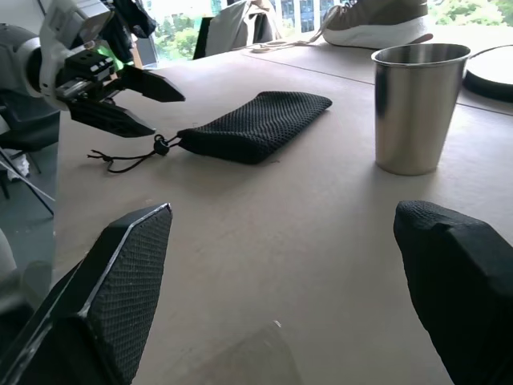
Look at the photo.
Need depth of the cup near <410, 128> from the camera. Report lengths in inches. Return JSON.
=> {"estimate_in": 8.9}
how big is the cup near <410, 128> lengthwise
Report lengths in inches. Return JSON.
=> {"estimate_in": 3.9}
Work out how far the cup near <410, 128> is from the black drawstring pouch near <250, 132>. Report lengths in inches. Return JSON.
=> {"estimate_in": 5.7}
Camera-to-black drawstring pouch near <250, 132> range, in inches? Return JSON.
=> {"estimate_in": 12.4}
